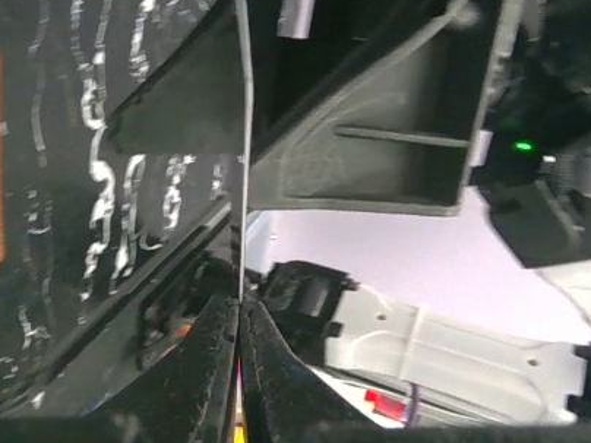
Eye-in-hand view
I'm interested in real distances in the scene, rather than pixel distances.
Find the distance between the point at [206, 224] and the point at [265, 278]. 82 mm
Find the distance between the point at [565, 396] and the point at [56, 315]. 371 mm
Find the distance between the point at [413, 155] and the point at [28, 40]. 183 mm
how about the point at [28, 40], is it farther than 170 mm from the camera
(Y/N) Y
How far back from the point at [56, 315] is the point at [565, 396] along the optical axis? 110 mm
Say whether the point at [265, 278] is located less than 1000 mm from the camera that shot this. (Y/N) Y
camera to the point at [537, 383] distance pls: 491 mm
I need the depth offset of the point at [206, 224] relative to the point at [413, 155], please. 393 mm
